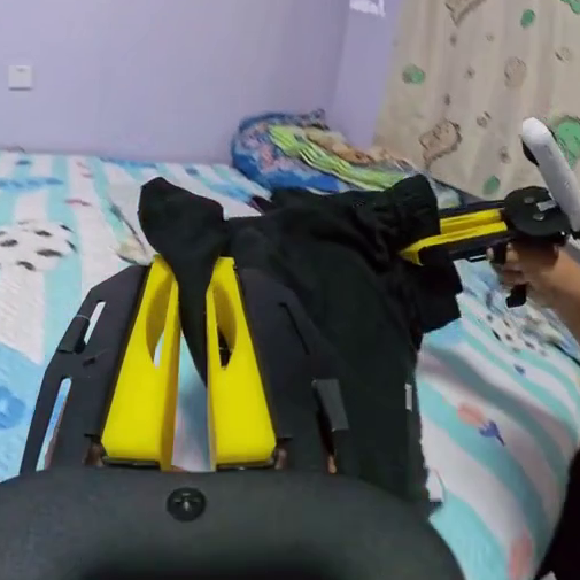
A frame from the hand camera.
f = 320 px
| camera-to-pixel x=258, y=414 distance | 0.073 meters. |
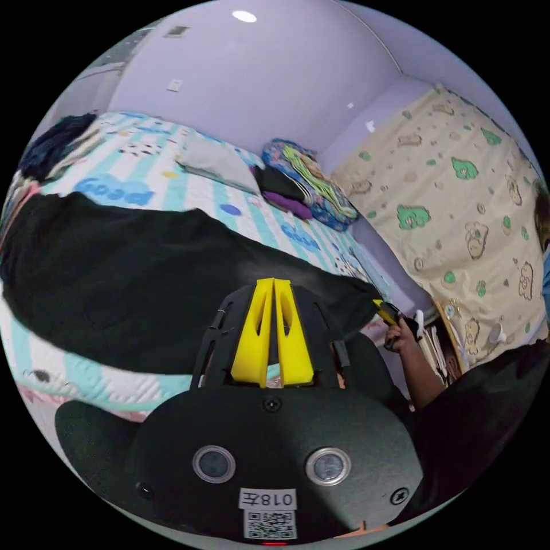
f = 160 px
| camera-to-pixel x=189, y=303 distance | 0.250 meters. |
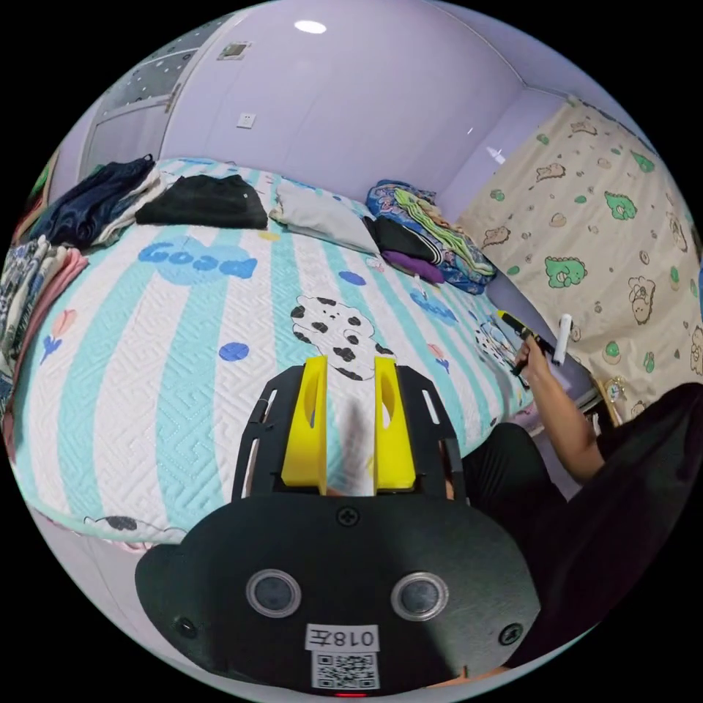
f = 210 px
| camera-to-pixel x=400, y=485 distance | 0.061 meters. |
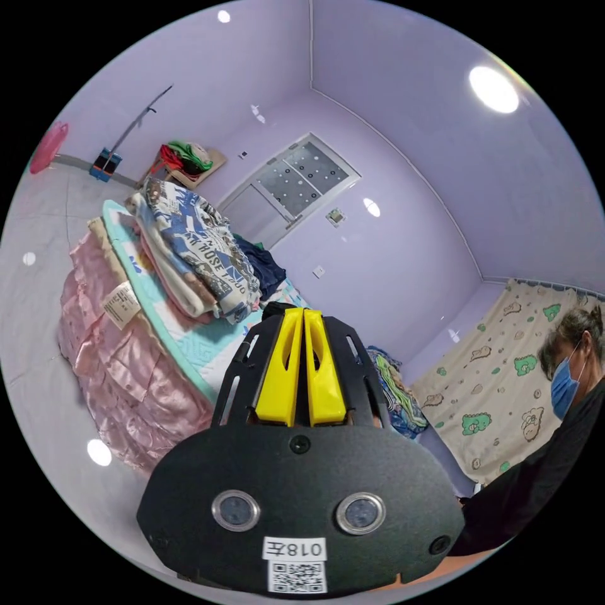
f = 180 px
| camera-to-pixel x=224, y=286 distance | 0.305 meters. |
